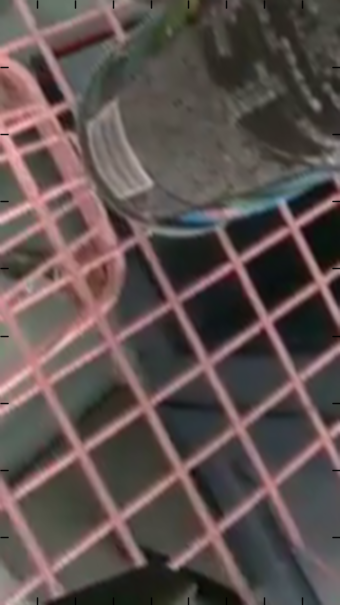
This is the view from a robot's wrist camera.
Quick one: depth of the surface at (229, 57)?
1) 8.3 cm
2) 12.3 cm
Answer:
2) 12.3 cm
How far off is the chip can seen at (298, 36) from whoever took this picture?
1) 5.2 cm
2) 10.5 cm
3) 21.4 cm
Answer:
2) 10.5 cm
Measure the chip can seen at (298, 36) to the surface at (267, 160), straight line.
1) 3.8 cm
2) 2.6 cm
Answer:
1) 3.8 cm
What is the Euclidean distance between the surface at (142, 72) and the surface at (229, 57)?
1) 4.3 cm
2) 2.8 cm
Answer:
1) 4.3 cm
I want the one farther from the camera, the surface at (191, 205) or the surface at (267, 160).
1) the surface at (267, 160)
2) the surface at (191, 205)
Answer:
2) the surface at (191, 205)
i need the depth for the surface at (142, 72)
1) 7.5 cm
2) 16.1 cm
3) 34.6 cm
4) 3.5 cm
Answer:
2) 16.1 cm
